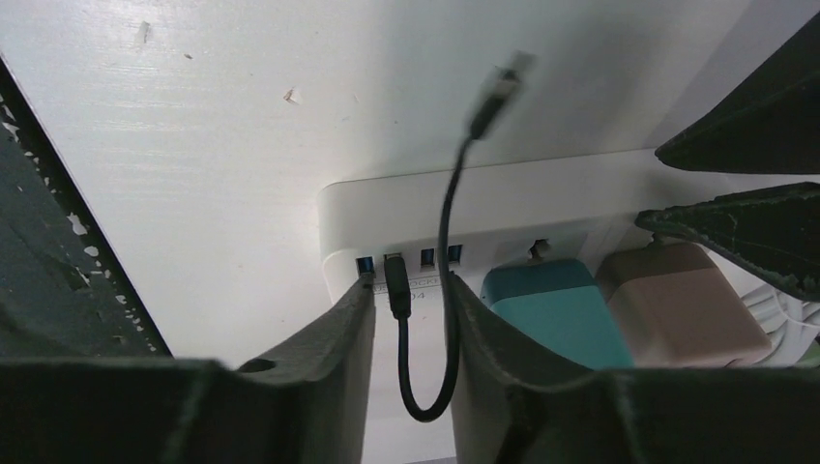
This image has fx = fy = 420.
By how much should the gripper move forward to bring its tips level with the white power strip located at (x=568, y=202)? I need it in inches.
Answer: 0.7 inches
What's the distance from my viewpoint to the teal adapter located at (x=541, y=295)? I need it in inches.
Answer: 5.8 inches
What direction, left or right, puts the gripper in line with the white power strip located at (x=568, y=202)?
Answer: Right
